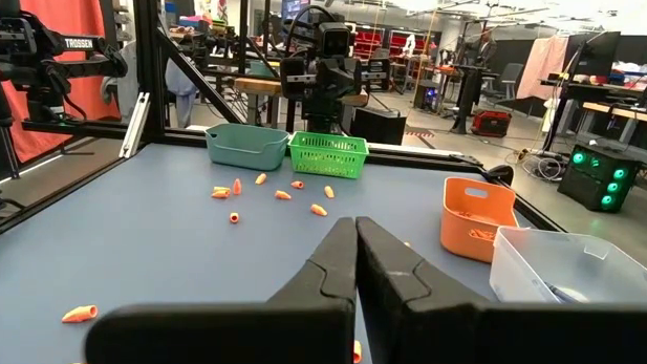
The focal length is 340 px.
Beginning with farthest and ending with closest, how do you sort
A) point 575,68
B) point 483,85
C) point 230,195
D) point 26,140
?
1. point 483,85
2. point 575,68
3. point 26,140
4. point 230,195

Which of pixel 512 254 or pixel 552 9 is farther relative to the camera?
pixel 552 9

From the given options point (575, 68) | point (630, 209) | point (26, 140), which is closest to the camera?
point (26, 140)

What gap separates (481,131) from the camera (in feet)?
16.255

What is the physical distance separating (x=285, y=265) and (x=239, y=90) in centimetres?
185.3

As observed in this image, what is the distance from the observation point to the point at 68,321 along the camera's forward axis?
0.903 ft

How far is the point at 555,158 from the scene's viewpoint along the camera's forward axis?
12.041 feet

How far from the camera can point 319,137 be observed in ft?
2.382

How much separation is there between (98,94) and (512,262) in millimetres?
3327

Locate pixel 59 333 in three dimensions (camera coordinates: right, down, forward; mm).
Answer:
(-209, 119, 265)

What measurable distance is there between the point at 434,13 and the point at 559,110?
2.009m

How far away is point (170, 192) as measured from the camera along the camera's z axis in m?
0.521

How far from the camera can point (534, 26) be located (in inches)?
173.43

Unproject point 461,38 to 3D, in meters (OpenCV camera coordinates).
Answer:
(1.847, -1.917, 4.559)

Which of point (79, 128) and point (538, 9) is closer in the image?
point (79, 128)

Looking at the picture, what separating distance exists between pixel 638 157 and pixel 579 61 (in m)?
1.193

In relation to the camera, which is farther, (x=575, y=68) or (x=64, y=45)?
(x=575, y=68)

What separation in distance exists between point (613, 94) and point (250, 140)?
13.057ft

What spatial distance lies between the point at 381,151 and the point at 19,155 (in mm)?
3005

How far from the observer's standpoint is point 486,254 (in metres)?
0.419

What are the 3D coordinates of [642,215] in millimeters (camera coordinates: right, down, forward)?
(2798, 295, 2991)

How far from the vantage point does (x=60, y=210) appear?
0.436m

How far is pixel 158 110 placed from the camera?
2.374 feet
